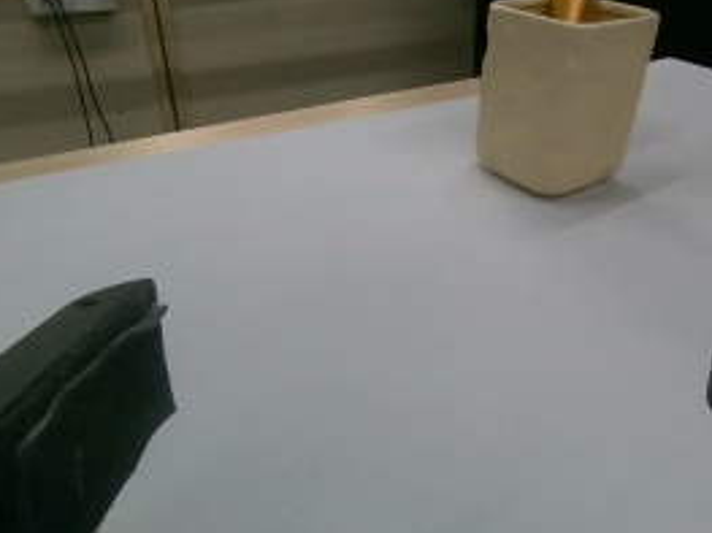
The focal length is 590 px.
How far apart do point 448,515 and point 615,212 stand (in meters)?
0.243

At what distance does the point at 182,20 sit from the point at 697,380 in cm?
146.3

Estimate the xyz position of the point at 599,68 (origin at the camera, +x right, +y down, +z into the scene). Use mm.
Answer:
(138, -112, 326)

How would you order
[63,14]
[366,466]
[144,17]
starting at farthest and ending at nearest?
[144,17], [63,14], [366,466]

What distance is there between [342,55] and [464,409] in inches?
63.71

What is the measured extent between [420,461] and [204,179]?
25.7 centimetres

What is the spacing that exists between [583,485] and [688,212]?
234 millimetres

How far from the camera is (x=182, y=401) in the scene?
238 mm

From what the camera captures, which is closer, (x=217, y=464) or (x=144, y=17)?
(x=217, y=464)

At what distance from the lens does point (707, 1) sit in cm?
92.9

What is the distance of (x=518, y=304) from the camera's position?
0.289 metres

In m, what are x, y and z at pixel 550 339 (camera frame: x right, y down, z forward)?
(0.090, 0.034, 0.268)

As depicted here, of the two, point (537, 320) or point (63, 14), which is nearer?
point (537, 320)

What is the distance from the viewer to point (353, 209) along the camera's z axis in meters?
0.367

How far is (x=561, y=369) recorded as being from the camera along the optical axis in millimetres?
252

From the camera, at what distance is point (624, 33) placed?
1.059 ft

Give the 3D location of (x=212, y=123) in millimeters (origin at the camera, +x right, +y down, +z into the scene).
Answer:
(-385, -387, 1598)

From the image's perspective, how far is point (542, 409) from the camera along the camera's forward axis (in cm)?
23.3

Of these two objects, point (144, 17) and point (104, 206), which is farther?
point (144, 17)

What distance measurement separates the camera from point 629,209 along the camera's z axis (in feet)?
1.205

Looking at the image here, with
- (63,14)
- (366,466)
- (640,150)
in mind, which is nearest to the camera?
(366,466)

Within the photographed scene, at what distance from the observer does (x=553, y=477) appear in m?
0.208

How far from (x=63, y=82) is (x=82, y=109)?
7.2cm
